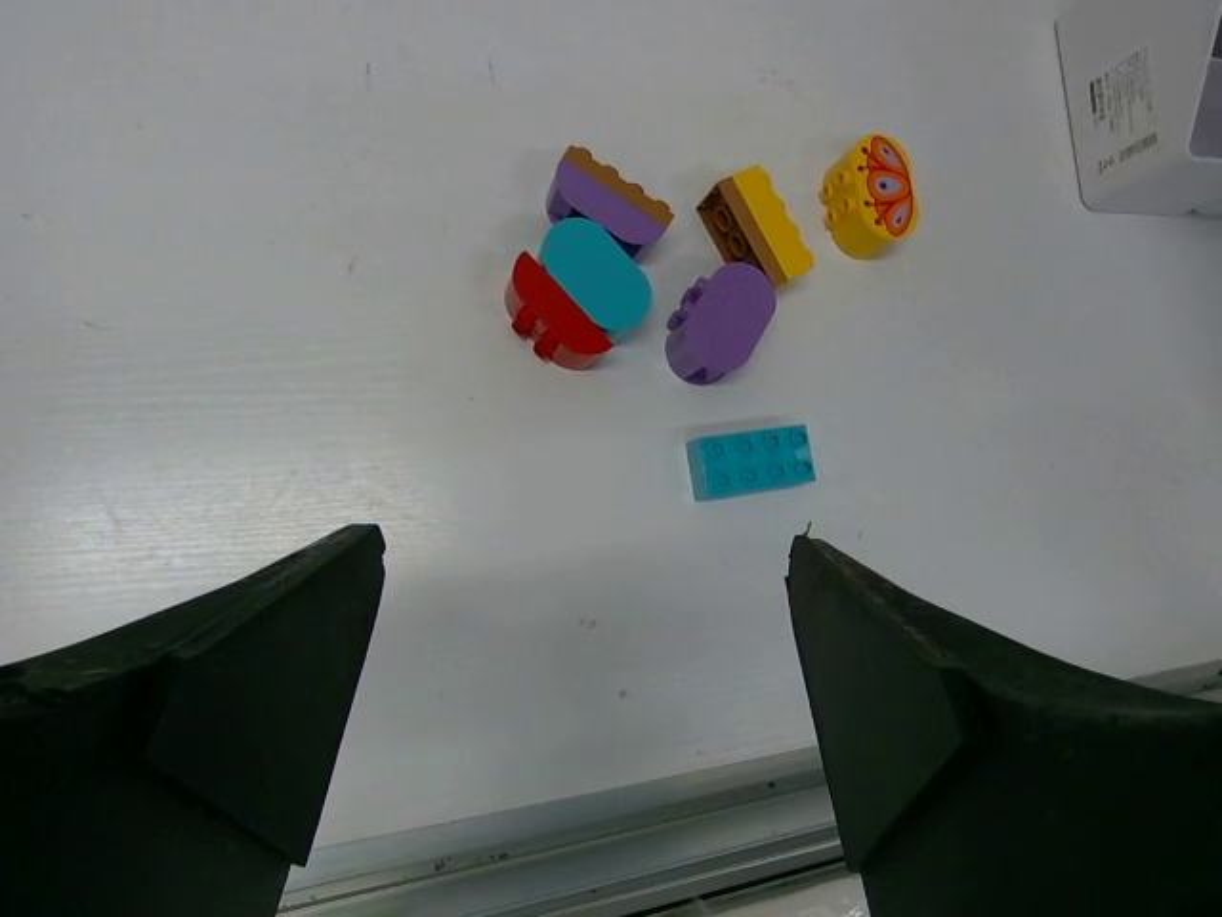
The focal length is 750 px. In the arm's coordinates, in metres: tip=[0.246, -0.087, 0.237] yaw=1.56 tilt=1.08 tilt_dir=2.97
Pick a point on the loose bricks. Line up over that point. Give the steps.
Loose bricks: pixel (602, 277)
Going straight down, the gripper lands at: (472, 576)
Offset right in the picture ≈ 0.053 m
Offset up in the picture ≈ 0.145 m
Picture right, in the arm's axes = (cos(yaw), sin(yaw)) = (cos(1.56), sin(1.56)) = (0.011, 1.000)
Picture up, in the arm's axes = (-sin(yaw), cos(yaw)) = (-1.000, 0.011)
Move = offset right × picture right + offset up × picture up = 0.053 × (0.011, 1.000) + 0.145 × (-1.000, 0.011) = (-0.144, 0.055) m
Target = tip + move = (0.246, -0.087) + (-0.144, 0.055) = (0.102, -0.032) m
Distance to move = √((-0.144)² + 0.055²) = 0.154 m
Lined up before the move (within 0.02 m)? 0.154 ≥ 0.02, so no
